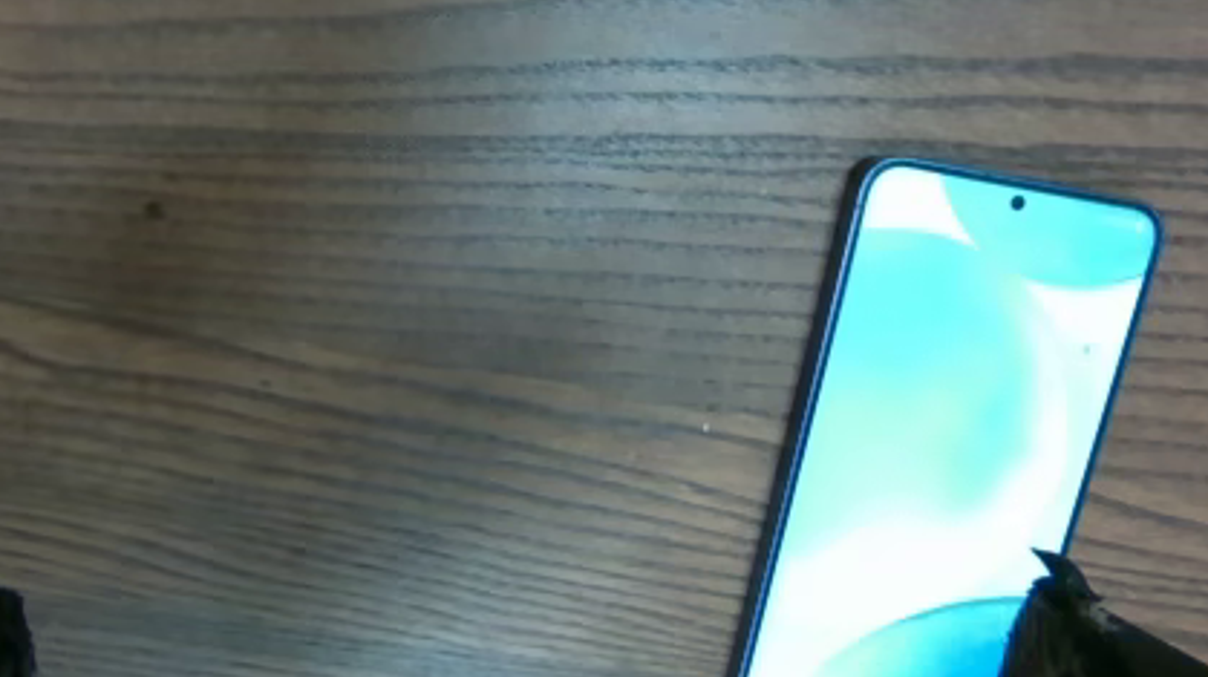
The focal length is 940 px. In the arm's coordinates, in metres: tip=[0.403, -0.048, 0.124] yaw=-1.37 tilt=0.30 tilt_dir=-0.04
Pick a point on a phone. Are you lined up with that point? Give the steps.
Phone: pixel (993, 266)
Where the gripper would land: (448, 361)
Gap right in the image ≈ 0.127 m
Gap up in the image ≈ 0.024 m
Image right, in the arm's axes = (cos(yaw), sin(yaw)) = (cos(-1.37), sin(-1.37)) = (0.199, -0.980)
Image up, in the arm's axes = (-sin(yaw), cos(yaw)) = (0.980, 0.199)
Move = gap right × image right + gap up × image up = 0.127 × (0.199, -0.980) + 0.024 × (0.980, 0.199) = (0.049, -0.120) m
Target = tip + move = (0.403, -0.048) + (0.049, -0.120) = (0.452, -0.168) m
Distance to move = √(0.049² + (-0.120)²) = 0.130 m
Lined up (within 0.02 m)? 0.130 ≥ 0.02, so no
